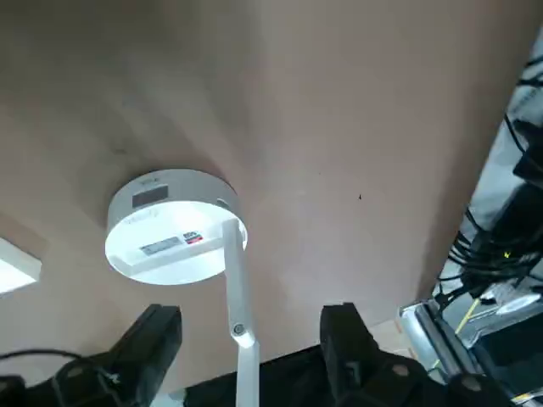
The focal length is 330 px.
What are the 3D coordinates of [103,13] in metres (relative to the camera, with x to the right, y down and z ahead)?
(-0.092, -0.105, 0.175)

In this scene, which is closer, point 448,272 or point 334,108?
point 334,108

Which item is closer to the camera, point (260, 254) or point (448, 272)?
point (260, 254)

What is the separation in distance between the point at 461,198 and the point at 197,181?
0.33m

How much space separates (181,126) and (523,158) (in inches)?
14.89

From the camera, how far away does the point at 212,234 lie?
293 mm

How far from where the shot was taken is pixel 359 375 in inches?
3.88

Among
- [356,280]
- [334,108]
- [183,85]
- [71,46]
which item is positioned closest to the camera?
[71,46]

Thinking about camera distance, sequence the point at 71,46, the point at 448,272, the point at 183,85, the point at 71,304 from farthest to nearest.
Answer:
the point at 448,272 > the point at 71,304 > the point at 183,85 > the point at 71,46

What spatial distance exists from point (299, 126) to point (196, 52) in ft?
0.32

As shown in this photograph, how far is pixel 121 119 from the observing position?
222mm

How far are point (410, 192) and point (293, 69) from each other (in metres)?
0.21

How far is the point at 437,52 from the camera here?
24.5 centimetres

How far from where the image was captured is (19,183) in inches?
9.36

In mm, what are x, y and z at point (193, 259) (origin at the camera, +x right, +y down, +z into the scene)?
(-73, 48, 297)

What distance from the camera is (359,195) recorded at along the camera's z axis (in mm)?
350

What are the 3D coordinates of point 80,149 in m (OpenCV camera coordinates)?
(-0.137, -0.041, 0.230)

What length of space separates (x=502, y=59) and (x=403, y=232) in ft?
0.75

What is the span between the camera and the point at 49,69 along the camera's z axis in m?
0.19

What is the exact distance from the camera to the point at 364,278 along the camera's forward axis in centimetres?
50.4

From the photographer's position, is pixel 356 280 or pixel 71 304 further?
pixel 356 280

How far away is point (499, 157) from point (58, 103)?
0.42 meters

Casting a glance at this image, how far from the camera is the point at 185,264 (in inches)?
11.75
